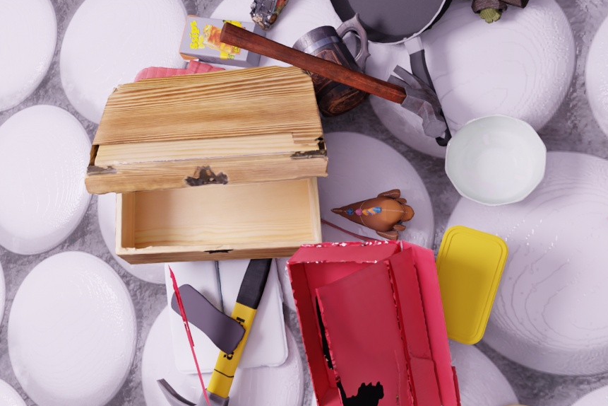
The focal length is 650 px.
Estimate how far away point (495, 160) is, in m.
0.797
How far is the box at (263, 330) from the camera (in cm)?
97.7
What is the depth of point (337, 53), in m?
0.888
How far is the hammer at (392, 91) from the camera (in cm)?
83.1
